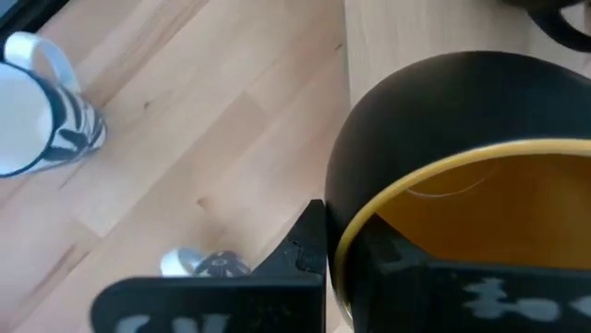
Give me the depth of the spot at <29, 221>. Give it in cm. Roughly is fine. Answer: About 32 cm.
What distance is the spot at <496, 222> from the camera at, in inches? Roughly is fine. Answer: About 5 in.
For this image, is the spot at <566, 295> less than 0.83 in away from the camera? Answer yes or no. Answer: No.
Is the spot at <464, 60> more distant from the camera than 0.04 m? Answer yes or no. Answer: Yes.
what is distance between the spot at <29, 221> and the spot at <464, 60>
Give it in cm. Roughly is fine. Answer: About 41 cm, straight-line.
